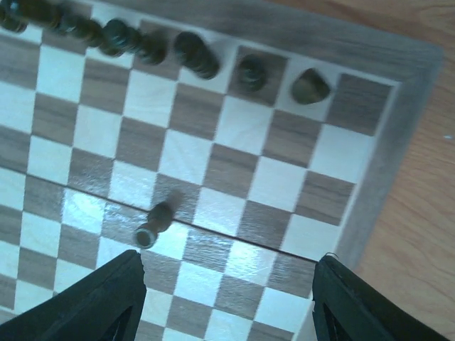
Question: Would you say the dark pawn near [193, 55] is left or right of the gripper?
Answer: Left.

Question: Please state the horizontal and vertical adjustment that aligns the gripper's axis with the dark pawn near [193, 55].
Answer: 0.7 in left, 2.5 in up.

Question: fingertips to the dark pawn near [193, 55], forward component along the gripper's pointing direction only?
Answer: 2.2 in.

